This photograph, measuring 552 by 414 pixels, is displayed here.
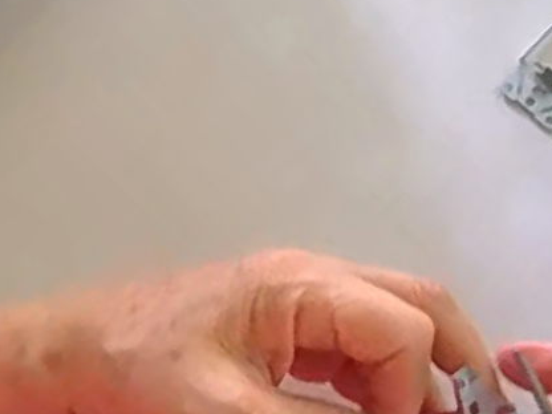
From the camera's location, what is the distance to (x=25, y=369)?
32.7cm

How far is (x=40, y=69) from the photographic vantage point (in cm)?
45.7

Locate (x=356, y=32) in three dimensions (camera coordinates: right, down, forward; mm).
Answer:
(41, -89, 459)

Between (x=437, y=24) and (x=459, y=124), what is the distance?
0.06 meters

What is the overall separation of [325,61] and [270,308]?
18.7cm

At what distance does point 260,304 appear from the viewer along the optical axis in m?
0.31

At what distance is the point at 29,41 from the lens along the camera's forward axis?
458 millimetres

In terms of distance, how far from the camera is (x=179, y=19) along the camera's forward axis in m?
0.46

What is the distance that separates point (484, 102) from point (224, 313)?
0.19 m

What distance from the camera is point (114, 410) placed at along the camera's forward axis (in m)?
0.32

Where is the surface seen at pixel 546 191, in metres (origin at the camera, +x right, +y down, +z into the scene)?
(0.122, -0.007, 0.403)

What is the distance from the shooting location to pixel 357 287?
1.012 ft

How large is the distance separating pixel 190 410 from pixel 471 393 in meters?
0.09

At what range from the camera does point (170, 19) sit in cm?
46.4

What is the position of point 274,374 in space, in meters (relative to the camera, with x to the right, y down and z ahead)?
(0.000, 0.056, 0.316)

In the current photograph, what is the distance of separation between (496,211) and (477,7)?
112 millimetres

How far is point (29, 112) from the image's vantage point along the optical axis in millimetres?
457
